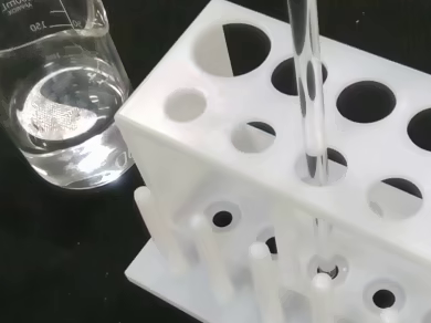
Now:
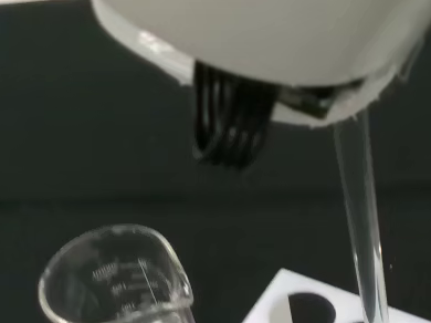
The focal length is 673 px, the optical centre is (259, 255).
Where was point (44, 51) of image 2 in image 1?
out of view
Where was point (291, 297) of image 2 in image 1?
[225, 28]
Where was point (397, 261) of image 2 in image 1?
[366, 15]
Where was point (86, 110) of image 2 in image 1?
out of view
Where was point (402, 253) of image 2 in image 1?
[373, 7]
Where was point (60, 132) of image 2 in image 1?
out of view
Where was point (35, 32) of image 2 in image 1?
out of view
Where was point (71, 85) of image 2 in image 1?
out of view
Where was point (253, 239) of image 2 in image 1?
out of view
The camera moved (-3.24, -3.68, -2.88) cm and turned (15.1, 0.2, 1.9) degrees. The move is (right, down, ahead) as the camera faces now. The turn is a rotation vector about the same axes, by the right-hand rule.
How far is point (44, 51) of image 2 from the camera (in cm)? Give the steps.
Match in image 1: out of view, so can't triangulate
Depth by eye ≈ 67.9 cm
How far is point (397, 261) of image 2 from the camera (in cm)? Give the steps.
Match in image 1: (366, 15)
Lens distortion: small
Corrected for the turn = (366, 15) rotated by (-15.1, -0.2, -1.9) degrees = (353, 199)
Disparity in y = 199 − 261 = -62 px
Pixels from centre = 199 − 255 = -56 px
Depth = (focal length × move down − pixels from centre × move ahead) / disparity = (673 × (-3.68) − (-56) × (-2.88)) / (-62) = (-2476.64 − 161.28) / (-62) = -2637.92 / (-62) = 42.5 cm
